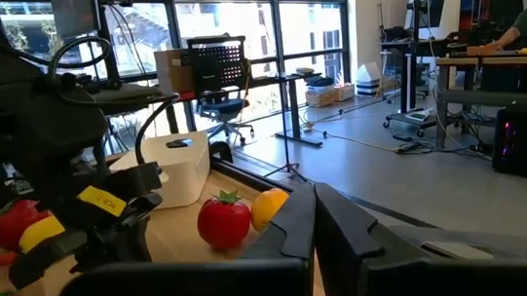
Is the gap between the fingertips and the yellow fruit at <272, 199> smaller than 50 centimetres? yes
With respect to the gripper, is the red fruit at <224, 219> located on the left or on the right? left
How much does the wrist need to advance for the fingertips to be even with the red fruit at <224, 219>? (in centimetres) 23.1
